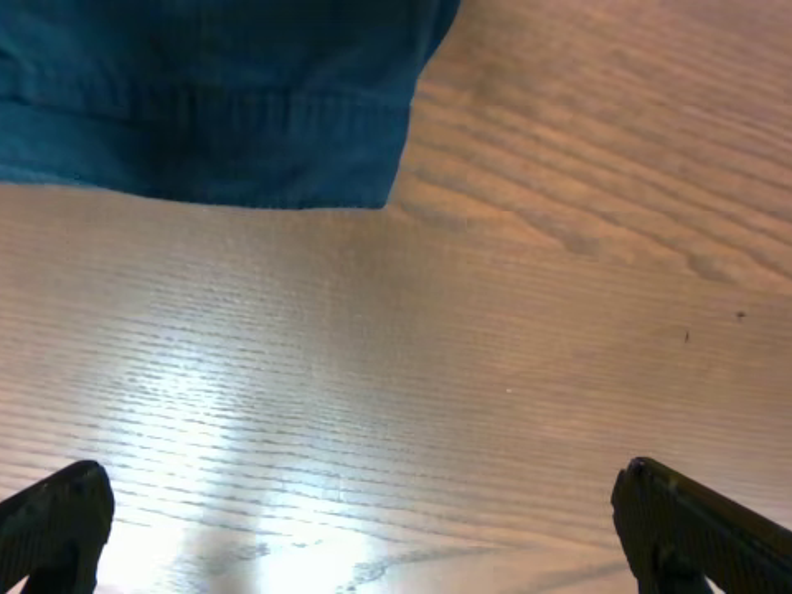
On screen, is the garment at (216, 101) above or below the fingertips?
Above.

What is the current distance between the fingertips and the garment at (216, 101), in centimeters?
Around 13.4 cm.

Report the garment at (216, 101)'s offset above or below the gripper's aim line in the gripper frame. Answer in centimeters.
Up 5.3 cm.

